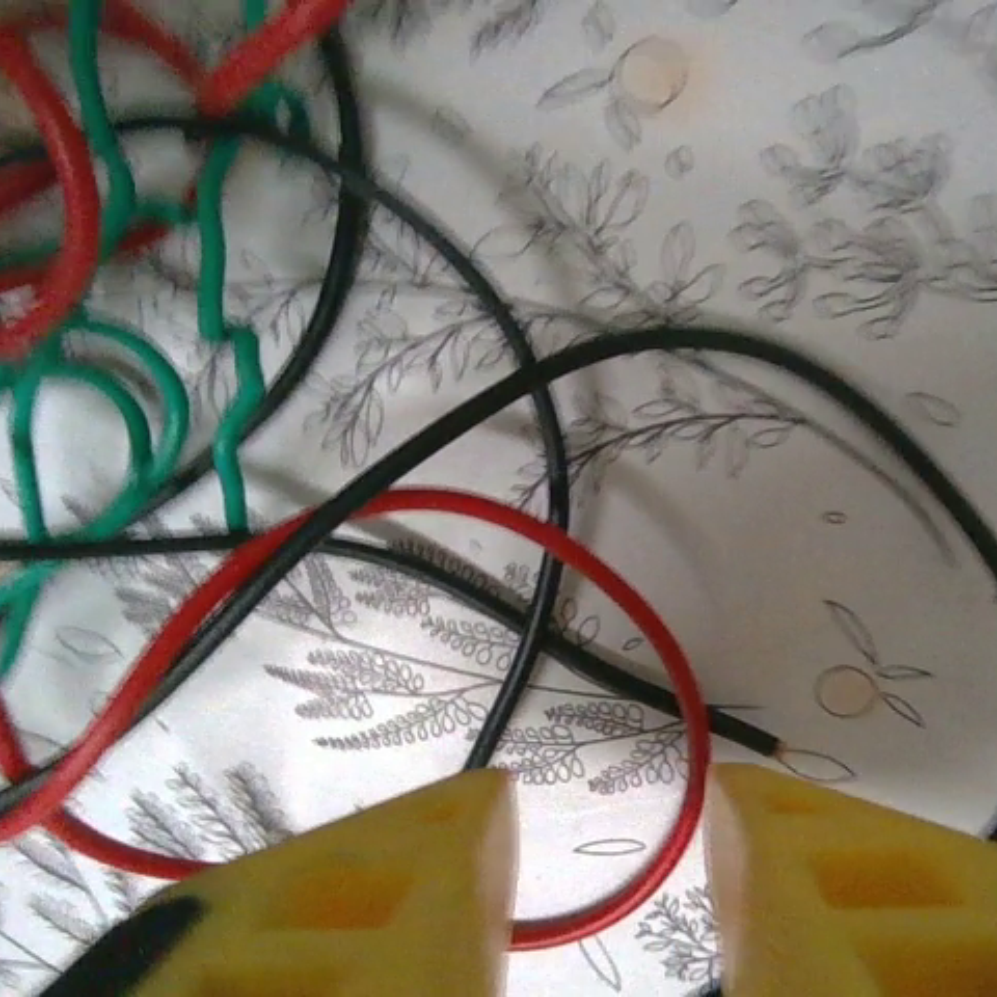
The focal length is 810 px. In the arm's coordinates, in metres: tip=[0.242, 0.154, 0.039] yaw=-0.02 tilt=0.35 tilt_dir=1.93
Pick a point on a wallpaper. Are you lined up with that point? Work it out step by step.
Wallpaper: at (991, 206)
Going straight down, the gripper lands at: (635, 715)
Gap right in the picture ≈ 0.048 m
Gap up in the picture ≈ 0.071 m
Picture right, in the arm's axes = (cos(yaw), sin(yaw)) = (cos(-0.02), sin(-0.02)) = (1.000, -0.020)
Picture up, in the arm's axes = (-sin(yaw), cos(yaw)) = (0.020, 1.000)
Move = gap right × picture right + gap up × picture up = 0.048 × (1.000, -0.020) + 0.071 × (0.020, 1.000) = (0.049, 0.070) m
New position = tip + move = (0.242, 0.154) + (0.049, 0.070) = (0.291, 0.224) m
Length of the move = √(0.049² + 0.070²) = 0.085 m
Lined up (within 0.02 m)? 0.085 ≥ 0.02, so no
